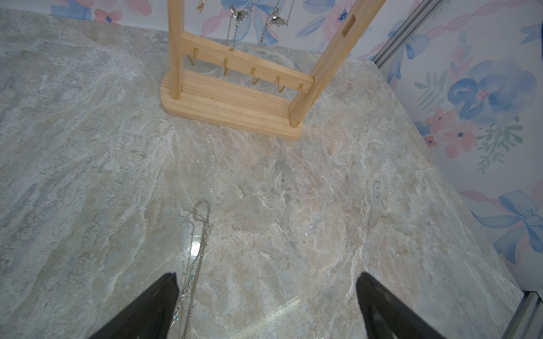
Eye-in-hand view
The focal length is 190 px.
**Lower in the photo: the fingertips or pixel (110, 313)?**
Pixel (110, 313).

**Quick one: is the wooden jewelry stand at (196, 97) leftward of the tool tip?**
Yes.

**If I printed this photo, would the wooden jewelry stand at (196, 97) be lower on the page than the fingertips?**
No.

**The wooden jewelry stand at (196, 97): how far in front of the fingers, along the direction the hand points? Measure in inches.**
10.6 inches.

